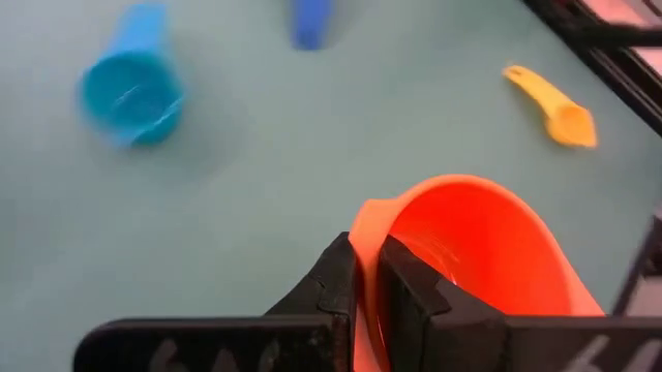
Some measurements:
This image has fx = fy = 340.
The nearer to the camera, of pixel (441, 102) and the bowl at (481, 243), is the bowl at (481, 243).
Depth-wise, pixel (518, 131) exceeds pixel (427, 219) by 284mm.
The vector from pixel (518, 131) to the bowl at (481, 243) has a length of 347mm.
